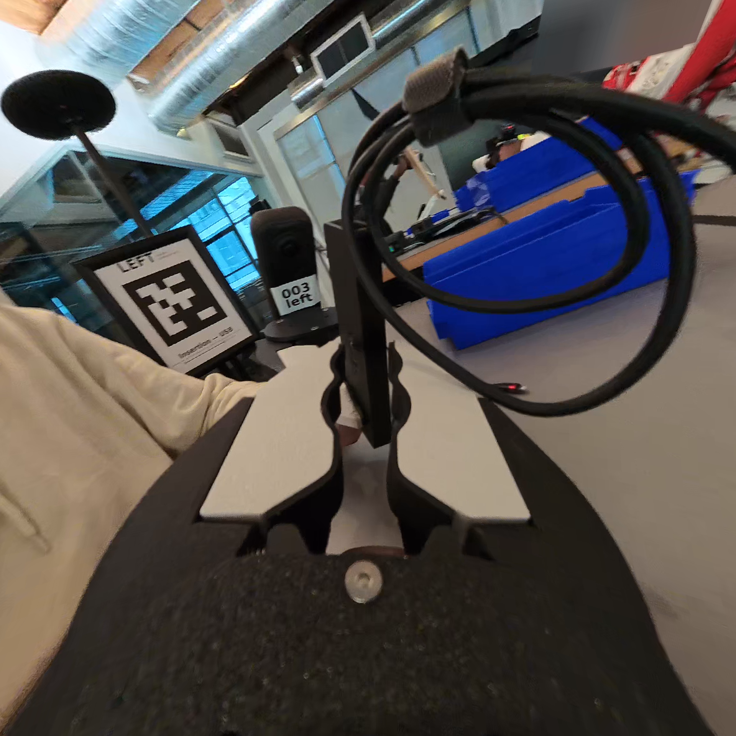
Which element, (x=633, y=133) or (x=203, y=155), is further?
(x=203, y=155)

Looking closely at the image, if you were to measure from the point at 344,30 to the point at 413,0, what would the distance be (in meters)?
0.781

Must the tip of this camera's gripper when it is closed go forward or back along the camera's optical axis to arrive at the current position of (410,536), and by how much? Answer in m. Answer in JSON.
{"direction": "forward", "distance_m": 0.065}

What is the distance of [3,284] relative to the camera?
11.071ft

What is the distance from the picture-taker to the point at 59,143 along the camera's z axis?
230.3 centimetres

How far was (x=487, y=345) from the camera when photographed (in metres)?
0.406

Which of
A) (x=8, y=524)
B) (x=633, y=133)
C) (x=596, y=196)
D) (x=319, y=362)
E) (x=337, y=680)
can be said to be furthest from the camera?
(x=596, y=196)

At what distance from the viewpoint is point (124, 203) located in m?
1.380

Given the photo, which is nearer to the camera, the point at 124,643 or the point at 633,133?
the point at 124,643

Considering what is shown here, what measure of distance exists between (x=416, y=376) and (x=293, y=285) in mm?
183

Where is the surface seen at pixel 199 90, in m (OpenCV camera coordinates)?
(-1.596, -2.637, 2.932)

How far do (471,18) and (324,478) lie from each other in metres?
5.579

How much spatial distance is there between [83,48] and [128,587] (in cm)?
369.5

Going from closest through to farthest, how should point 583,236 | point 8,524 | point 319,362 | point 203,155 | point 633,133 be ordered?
1. point 633,133
2. point 319,362
3. point 8,524
4. point 583,236
5. point 203,155

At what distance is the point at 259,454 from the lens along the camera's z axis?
0.075 m

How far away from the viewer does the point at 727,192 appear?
50.7 cm

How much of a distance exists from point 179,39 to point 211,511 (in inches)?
180.36

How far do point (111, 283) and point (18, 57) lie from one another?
319.2 centimetres

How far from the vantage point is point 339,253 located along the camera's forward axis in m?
0.122

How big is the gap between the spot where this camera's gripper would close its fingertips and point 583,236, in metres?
0.337

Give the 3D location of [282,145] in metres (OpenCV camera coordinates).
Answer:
(-1.264, -3.276, 4.554)

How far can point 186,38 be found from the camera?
9.645ft

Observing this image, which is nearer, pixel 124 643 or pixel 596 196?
pixel 124 643

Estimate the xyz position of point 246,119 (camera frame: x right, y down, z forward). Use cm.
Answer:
(-164.0, -336.5, 417.3)

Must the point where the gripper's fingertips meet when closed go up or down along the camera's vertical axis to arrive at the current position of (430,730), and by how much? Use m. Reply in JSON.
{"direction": "down", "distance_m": 0.052}

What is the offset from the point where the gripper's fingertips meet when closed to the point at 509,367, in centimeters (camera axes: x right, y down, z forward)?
(15.6, 0.9, 19.6)

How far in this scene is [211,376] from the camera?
0.490m
